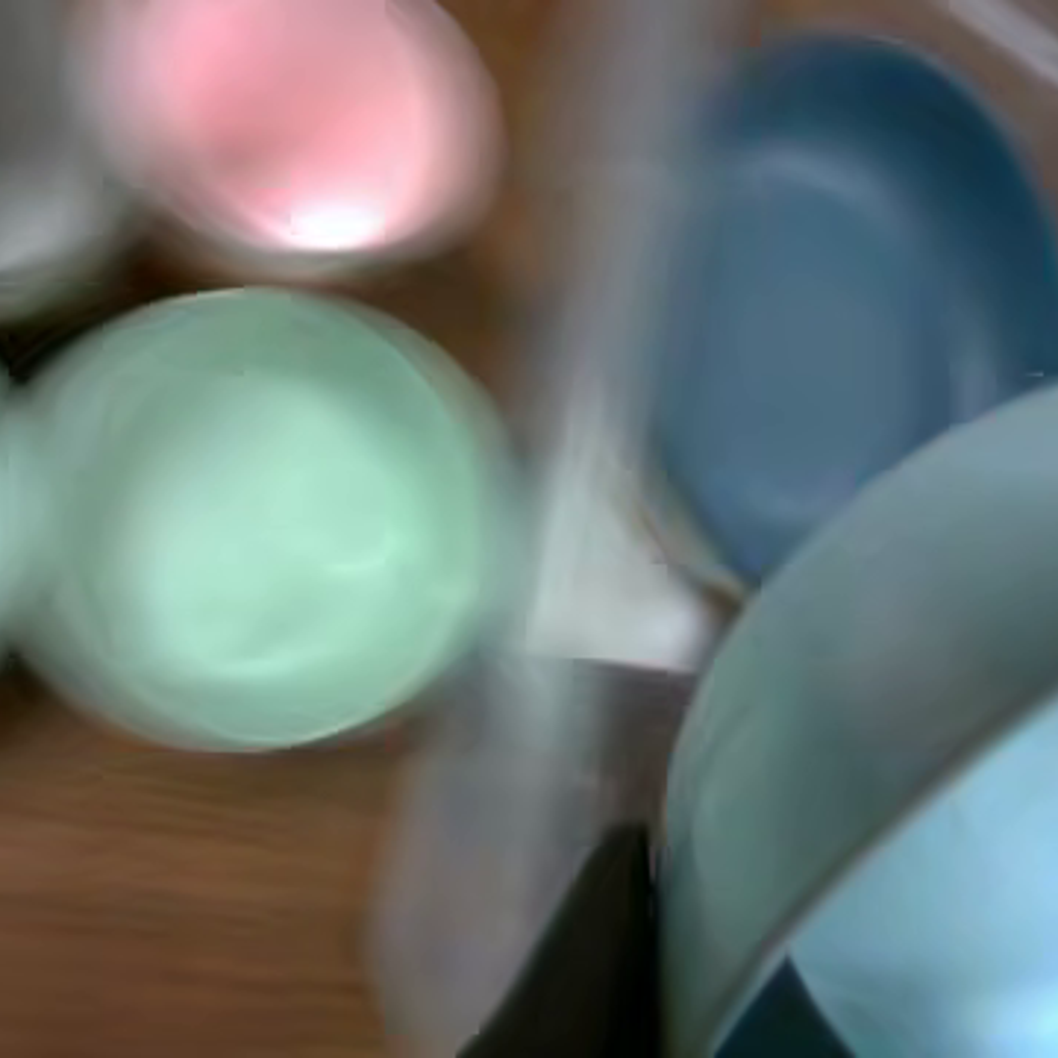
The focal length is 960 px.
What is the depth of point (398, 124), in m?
0.24
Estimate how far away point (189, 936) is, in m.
0.27
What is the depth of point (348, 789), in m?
0.29
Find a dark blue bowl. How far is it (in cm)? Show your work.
Position in the image: (865, 318)
Edges: (657, 383), (1012, 147)
Span in the image = √((1012 - 657)² + (383 - 147)²) = 426 px
Physical span ≈ 15.8 cm
Distance from the camera = focal length · physical span / span in the image = 960 · 15.8 / 426 = 35.6 cm
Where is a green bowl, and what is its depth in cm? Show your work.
Position in the image: (251, 436)
Edges: (253, 291), (266, 746)
Span in the image = √((266 - 253)² + (746 - 291)²) = 455 px
Physical span ≈ 13.1 cm
Distance from the camera = focal length · physical span / span in the image = 960 · 13.1 / 455 = 27.6 cm
